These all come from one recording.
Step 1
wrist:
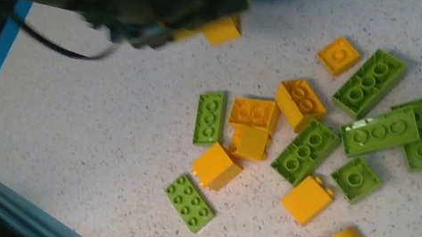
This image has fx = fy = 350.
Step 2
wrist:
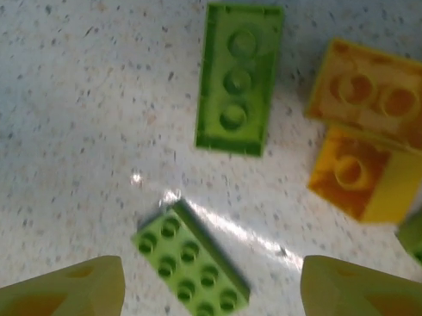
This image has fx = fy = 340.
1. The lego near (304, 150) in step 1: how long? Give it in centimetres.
6.5
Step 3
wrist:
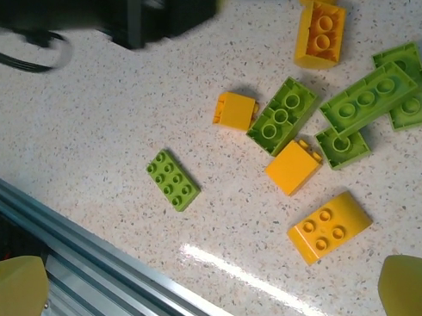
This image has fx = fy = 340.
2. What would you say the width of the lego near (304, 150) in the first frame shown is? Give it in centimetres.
3.5
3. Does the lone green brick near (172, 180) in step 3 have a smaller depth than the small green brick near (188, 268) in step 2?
no
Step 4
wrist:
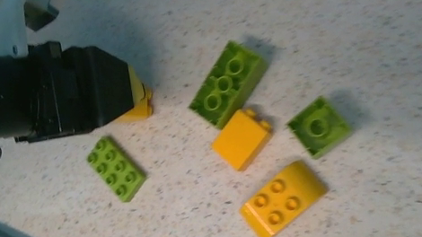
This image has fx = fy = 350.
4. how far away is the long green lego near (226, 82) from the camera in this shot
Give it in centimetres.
27.9
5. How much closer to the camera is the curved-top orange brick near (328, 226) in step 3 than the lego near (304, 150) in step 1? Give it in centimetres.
8.3
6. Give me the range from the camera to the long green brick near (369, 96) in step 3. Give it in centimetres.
25.7
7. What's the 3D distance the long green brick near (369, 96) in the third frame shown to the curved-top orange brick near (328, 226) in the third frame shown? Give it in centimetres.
10.5
